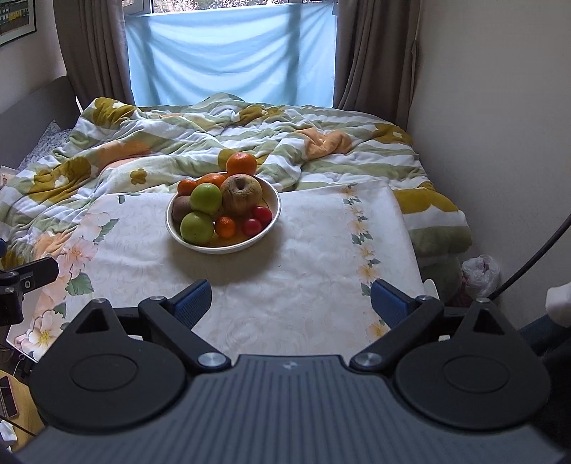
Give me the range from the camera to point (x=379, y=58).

119.2 cm.

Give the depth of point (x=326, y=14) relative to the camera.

116.8 cm.

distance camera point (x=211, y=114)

119.1 cm.

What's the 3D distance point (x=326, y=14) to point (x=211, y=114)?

87.6 cm.

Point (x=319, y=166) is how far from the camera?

93.5 cm.

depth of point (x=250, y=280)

36.8 cm.

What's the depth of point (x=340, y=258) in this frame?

40.1 cm.

